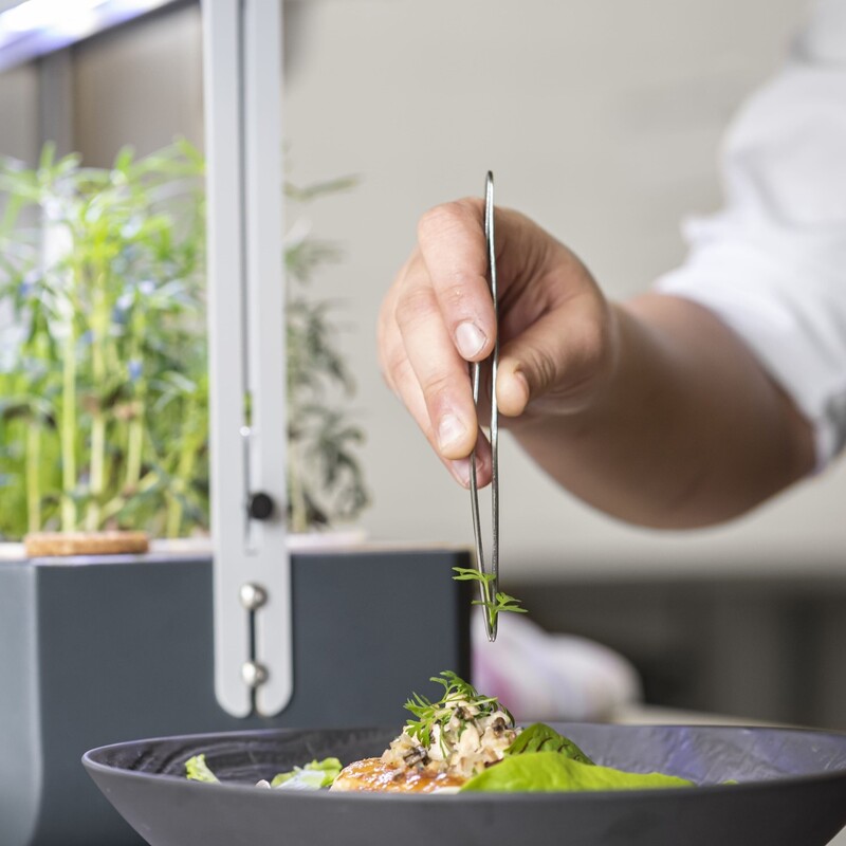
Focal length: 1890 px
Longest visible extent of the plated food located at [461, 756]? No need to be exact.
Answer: About 160 millimetres.
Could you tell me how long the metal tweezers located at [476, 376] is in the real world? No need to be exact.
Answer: About 160 millimetres.
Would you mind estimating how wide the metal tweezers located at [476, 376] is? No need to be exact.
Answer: About 10 millimetres.
